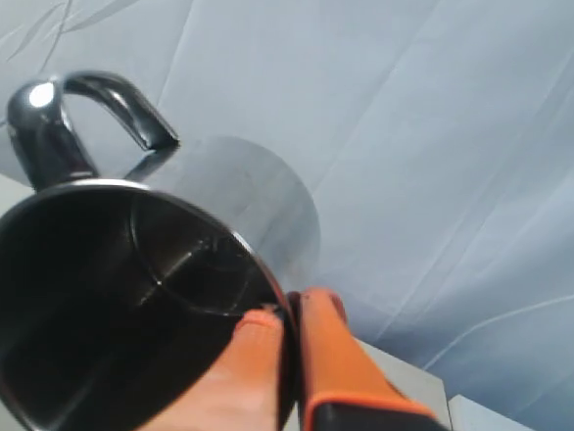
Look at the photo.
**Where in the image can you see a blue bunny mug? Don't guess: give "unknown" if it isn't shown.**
unknown

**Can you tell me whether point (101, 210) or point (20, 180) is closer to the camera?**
point (101, 210)

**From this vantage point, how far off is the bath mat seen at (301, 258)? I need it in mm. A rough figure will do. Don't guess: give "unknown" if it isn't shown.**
unknown

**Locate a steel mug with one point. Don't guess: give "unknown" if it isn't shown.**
(132, 307)

